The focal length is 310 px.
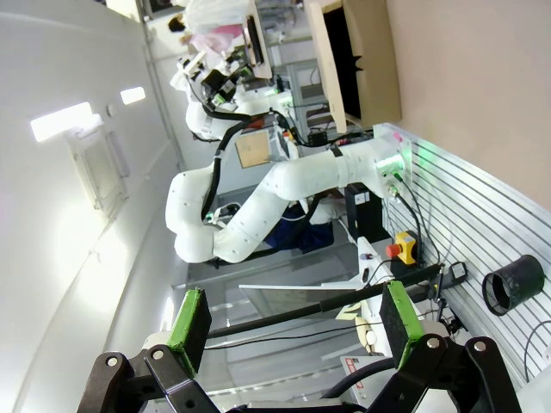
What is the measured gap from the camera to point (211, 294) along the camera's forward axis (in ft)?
13.05

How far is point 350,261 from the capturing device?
3.85 meters

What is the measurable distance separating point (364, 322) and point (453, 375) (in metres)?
1.33

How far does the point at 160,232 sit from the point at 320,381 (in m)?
2.59

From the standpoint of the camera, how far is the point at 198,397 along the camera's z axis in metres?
0.08

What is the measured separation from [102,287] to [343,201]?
7.163 feet

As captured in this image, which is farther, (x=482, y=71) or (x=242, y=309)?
(x=242, y=309)

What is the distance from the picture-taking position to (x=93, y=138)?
2574mm

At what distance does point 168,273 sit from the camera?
12.160 ft

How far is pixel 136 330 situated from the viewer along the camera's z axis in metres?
2.52

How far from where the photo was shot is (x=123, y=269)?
2620 mm

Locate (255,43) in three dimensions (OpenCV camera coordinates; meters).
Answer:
(-0.156, -1.306, 2.175)

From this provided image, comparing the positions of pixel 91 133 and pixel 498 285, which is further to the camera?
pixel 91 133

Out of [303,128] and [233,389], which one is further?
[233,389]

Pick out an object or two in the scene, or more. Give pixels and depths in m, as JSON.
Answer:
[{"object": "box", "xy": [362, 60], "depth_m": 0.488}]

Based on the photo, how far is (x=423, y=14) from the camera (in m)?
0.36

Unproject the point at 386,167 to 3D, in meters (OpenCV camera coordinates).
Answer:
(0.317, -0.130, 0.854)

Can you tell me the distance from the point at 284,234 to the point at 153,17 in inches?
181.39
